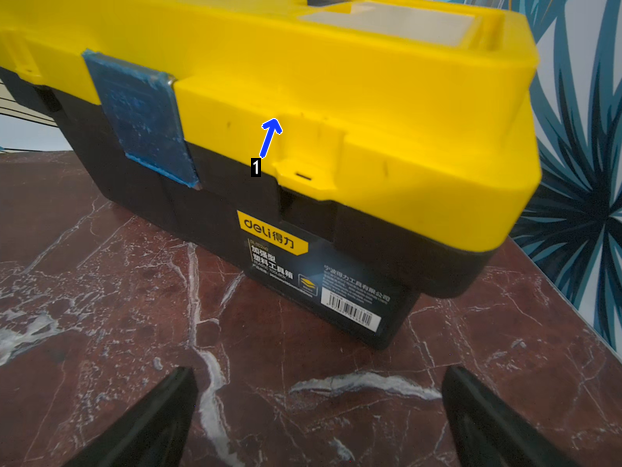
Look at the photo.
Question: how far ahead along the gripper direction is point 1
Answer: 0.047 meters ahead.

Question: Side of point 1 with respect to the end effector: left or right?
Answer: Pretty sure it's left.

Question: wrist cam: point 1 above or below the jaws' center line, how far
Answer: 0.077 meters up in the tool frame.

